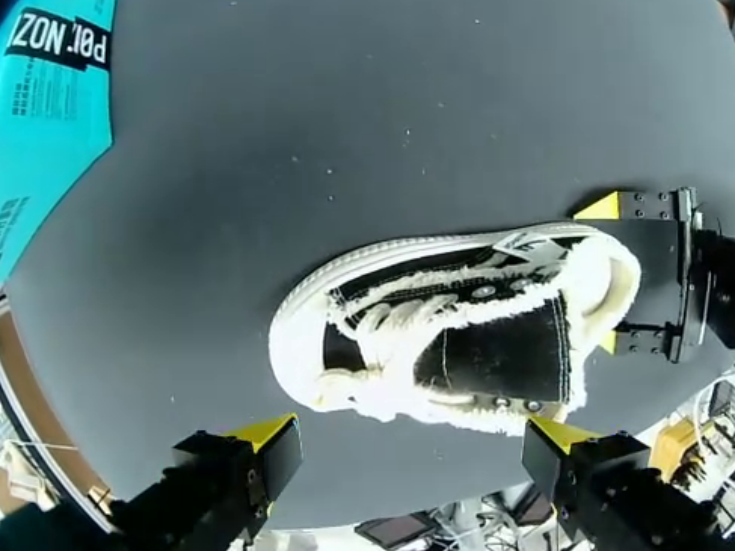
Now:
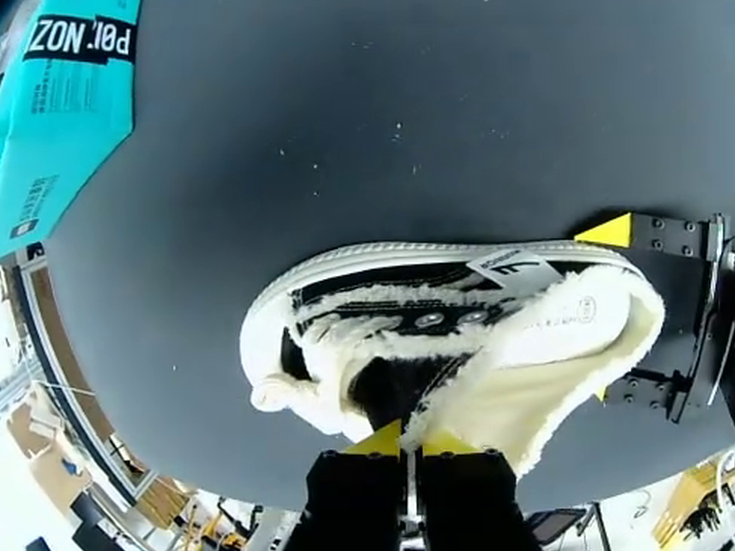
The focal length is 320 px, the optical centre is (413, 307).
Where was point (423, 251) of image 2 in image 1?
[444, 241]
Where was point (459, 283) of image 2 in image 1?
[488, 262]
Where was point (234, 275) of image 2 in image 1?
[242, 291]
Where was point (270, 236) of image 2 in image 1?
[282, 245]
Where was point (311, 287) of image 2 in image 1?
[348, 284]
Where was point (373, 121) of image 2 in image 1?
[380, 127]
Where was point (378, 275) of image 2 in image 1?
[411, 267]
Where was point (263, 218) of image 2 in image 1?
[272, 228]
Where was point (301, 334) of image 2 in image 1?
[353, 327]
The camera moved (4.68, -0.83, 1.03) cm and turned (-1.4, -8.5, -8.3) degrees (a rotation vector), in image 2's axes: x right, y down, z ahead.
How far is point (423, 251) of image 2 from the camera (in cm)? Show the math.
In image 1: (444, 241)
Lens distortion: small
With the camera's turn undone = (444, 241) rotated by (1.4, 8.5, 8.3) degrees = (503, 240)
Disparity in x = 503 - 423 = 80 px
Pixels from centre = 503 - 413 = 90 px
Depth = (focal length * move right - pixels from centre * move ahead) / disparity = (320 * 4.68 - 90 * 1.03) / 80 = (1497.6 - 92.7) / 80 = 1404.9 / 80 = 17.6 cm
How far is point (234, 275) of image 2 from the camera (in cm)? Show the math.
In image 1: (242, 291)
Lens distortion: too large to triangulate
Depth ~ 21.5 cm
